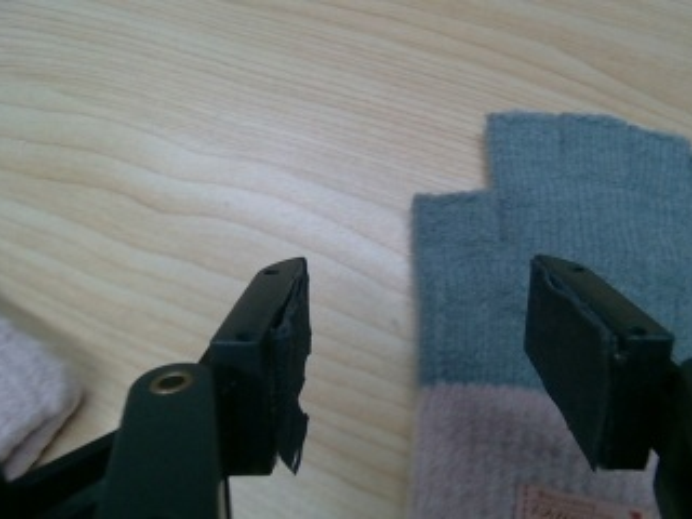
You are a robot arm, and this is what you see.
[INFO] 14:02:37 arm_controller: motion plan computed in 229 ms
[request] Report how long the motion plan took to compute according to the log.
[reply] The motion plan took 229 ms to compute.
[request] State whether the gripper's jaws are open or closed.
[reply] The gripper's jaws are open.
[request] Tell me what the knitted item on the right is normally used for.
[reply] It looks like a fingerless glove, which is normally worn to keep the hand warm while leaving the fingertips free.
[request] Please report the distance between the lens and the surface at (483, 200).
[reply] 15.6 cm
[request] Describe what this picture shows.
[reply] A black gripper is held over a pale wood-grain surface, with a blue-grey and pinkish knitted fingerless glove bearing a reddish label on the right and part of a soft, pale pinkish-grey fabric item at the left edge.
